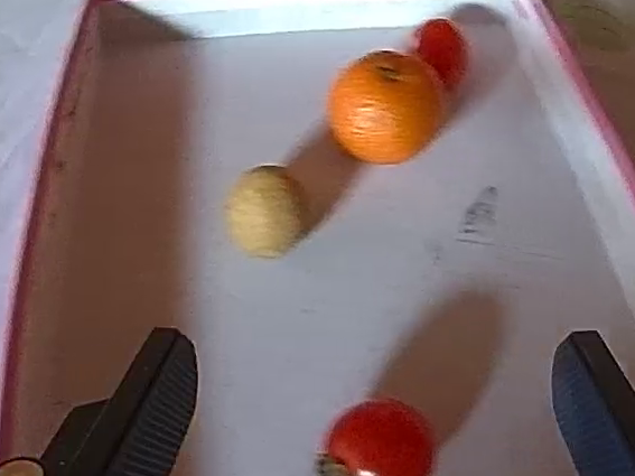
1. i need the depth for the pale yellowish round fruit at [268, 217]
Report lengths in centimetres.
Approximately 20.1 centimetres
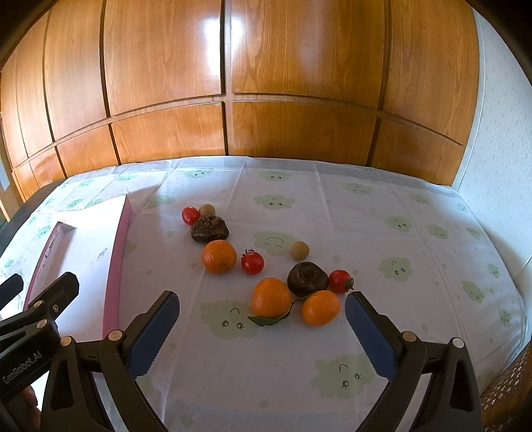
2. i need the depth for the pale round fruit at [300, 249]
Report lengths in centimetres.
Approximately 24.7 centimetres
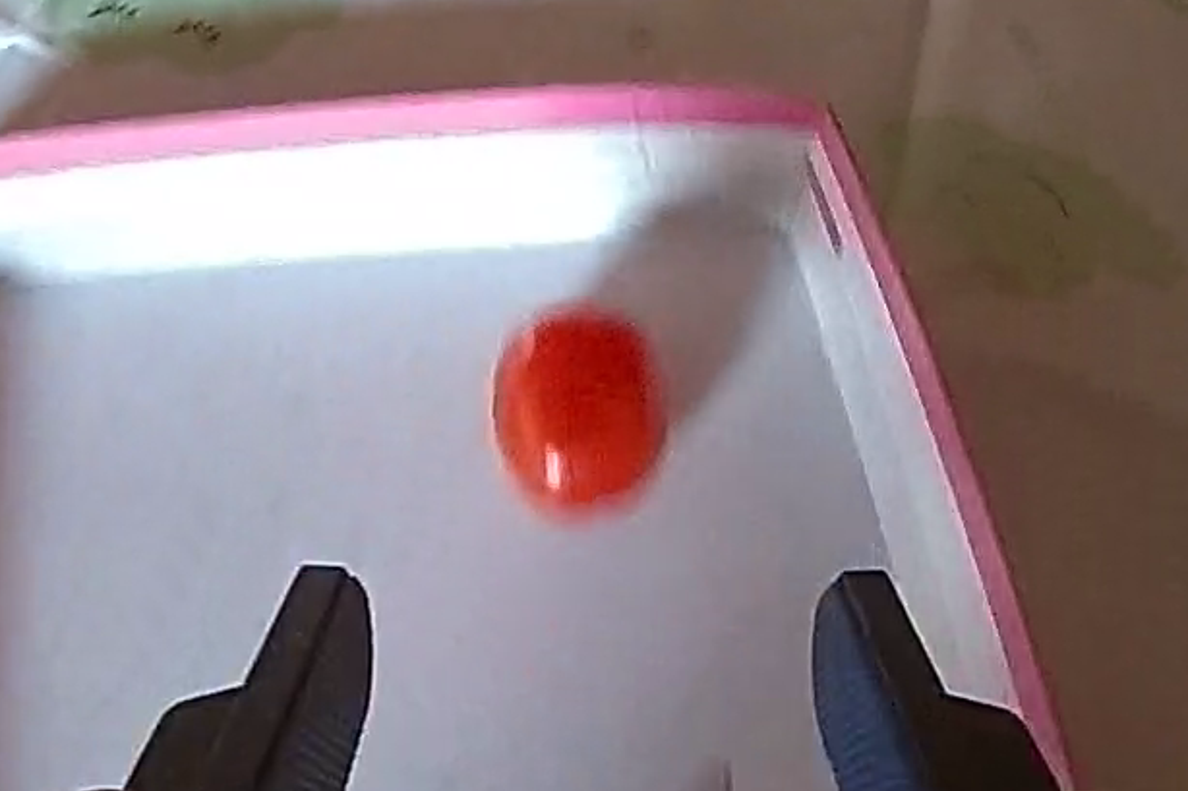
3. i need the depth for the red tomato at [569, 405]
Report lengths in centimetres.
Approximately 16.8 centimetres
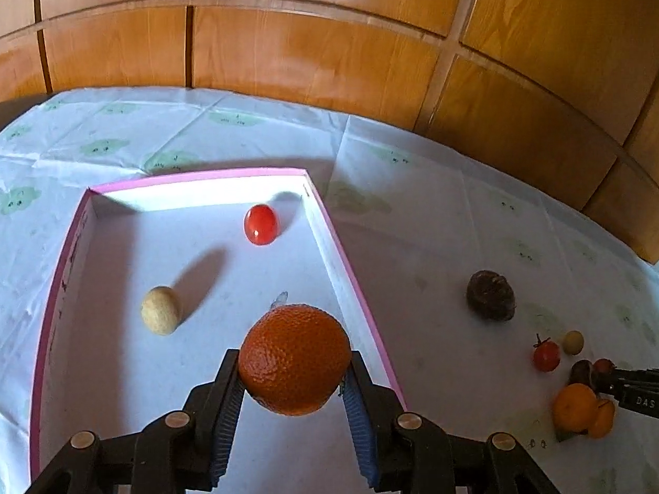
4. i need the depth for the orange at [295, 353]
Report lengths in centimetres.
Approximately 9.4 centimetres
